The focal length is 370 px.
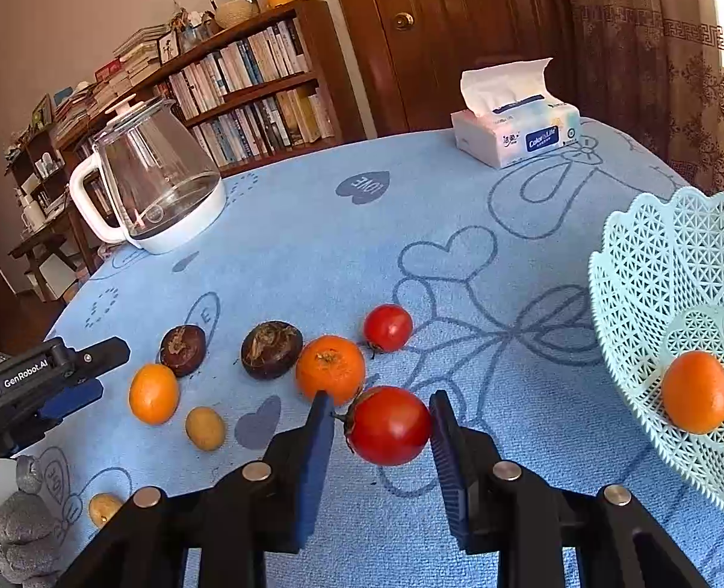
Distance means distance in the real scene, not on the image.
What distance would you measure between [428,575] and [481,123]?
1.256 feet

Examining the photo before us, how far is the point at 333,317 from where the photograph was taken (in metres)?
0.257

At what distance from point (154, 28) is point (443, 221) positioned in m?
1.540

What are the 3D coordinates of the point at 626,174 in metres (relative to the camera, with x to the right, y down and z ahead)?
(0.260, -0.122, 0.285)

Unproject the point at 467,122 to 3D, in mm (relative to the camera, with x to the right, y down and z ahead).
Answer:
(114, -190, 364)

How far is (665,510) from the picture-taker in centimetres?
10.1

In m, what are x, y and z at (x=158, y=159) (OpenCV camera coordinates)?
(-0.256, -0.170, 0.393)

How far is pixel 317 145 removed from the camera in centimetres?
123.6

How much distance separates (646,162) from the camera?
29.8cm

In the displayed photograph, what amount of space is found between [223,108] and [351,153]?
3.380 ft

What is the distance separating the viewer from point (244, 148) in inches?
53.51

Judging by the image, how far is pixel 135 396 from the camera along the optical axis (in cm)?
21.3

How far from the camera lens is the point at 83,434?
0.234m

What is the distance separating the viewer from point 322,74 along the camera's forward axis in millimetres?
1063

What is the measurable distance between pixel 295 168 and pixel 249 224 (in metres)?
0.134

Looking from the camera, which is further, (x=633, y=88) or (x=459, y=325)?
(x=633, y=88)

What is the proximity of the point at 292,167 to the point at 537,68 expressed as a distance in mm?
351

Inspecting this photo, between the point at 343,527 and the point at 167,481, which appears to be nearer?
the point at 343,527

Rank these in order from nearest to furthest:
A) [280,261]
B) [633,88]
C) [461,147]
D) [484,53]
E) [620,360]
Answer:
[620,360]
[280,261]
[461,147]
[633,88]
[484,53]

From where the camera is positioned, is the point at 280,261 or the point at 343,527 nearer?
the point at 343,527

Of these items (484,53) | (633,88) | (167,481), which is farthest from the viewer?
(484,53)

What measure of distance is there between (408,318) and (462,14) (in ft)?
4.199

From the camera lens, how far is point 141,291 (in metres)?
0.368
